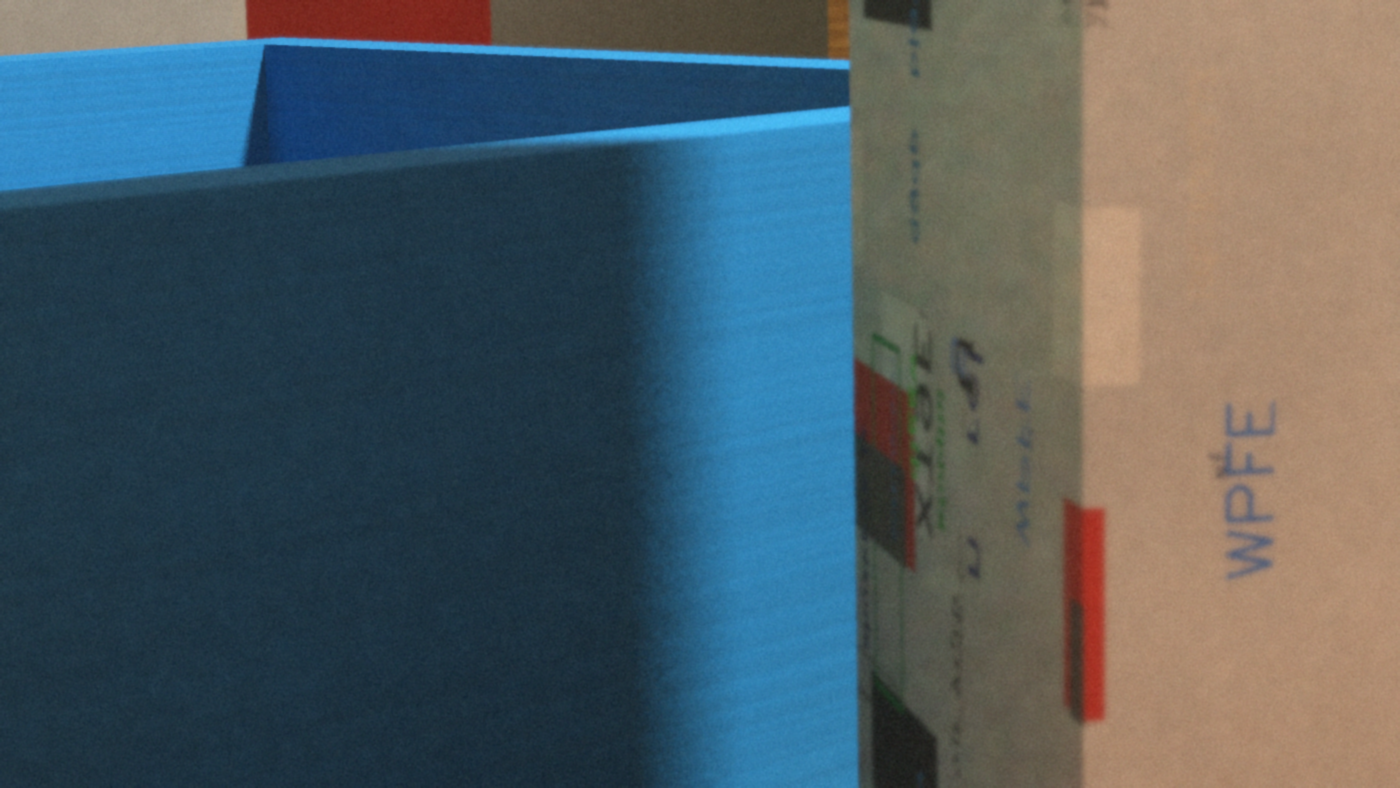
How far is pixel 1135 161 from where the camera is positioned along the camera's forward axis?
0.220 m

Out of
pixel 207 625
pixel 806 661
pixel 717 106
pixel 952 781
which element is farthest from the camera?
pixel 717 106

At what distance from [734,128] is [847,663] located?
0.060 meters

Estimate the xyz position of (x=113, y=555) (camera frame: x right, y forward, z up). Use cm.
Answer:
(-5.1, 27.7, -1.4)

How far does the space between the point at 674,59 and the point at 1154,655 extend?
0.236m

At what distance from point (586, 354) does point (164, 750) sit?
0.197 feet

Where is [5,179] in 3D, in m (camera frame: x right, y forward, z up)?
(-0.105, 0.481, 0.033)

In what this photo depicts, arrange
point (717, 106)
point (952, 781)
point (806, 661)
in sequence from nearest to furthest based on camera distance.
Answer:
1. point (952, 781)
2. point (806, 661)
3. point (717, 106)

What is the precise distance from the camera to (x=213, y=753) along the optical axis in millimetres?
287

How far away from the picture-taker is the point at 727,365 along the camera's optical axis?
0.329 m

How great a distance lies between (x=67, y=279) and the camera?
0.888 feet

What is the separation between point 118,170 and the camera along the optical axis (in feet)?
1.623

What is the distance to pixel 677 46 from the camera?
3312mm

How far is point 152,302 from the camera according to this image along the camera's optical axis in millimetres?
277

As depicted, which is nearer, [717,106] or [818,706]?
[818,706]

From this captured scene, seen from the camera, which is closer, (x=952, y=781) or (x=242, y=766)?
(x=952, y=781)

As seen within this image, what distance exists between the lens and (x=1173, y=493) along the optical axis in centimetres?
22.5

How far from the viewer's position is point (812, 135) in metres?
0.334

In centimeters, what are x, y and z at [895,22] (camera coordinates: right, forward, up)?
(1.7, 27.2, 3.2)

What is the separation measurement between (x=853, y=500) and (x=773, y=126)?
4.2 cm

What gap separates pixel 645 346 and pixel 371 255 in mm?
37

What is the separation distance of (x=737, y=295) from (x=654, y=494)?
23mm

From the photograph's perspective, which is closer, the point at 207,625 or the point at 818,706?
the point at 207,625
